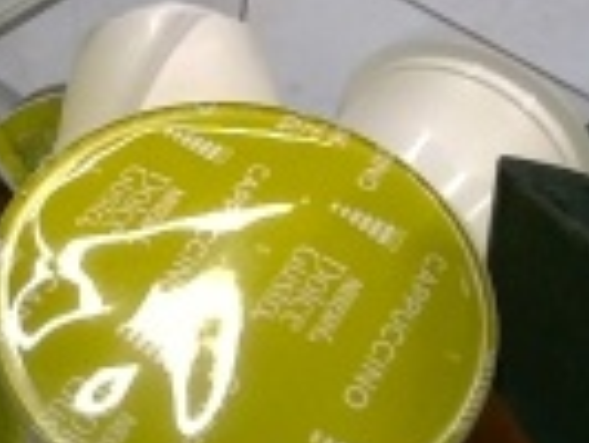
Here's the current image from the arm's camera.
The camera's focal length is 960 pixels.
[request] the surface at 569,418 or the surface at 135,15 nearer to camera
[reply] The surface at 569,418 sits closer.
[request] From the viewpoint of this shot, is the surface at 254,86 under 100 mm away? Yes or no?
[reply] No
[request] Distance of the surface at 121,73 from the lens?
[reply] Looks like 183 mm.
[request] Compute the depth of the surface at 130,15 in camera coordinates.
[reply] I'd estimate 191 mm.
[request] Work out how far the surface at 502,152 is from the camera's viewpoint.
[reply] Maybe 173 mm.
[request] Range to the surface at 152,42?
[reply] Maybe 186 mm.
